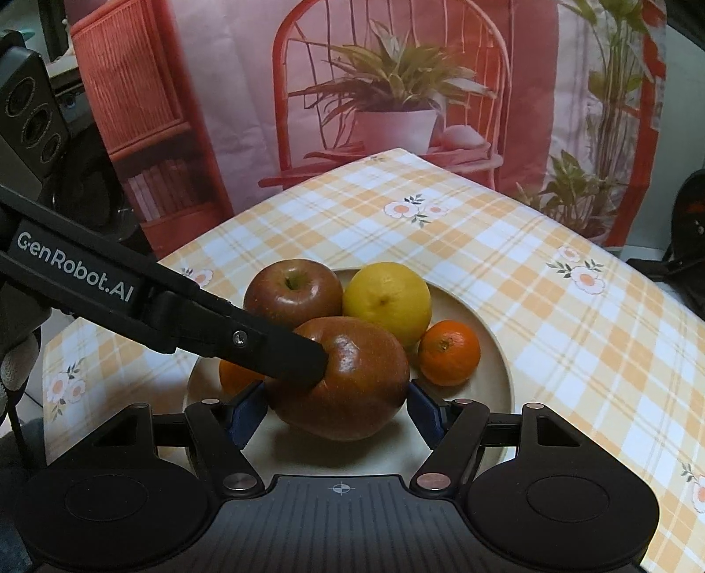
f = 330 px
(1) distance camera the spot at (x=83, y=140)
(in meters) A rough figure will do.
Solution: approximately 0.63 m
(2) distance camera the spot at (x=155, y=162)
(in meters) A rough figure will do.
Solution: approximately 0.49 m
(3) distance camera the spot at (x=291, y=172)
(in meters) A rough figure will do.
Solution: approximately 0.55 m
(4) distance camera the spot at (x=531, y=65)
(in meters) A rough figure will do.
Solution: approximately 0.39 m
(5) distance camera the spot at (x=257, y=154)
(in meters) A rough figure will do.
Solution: approximately 0.52 m
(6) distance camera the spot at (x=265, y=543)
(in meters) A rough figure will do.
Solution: approximately 0.04 m
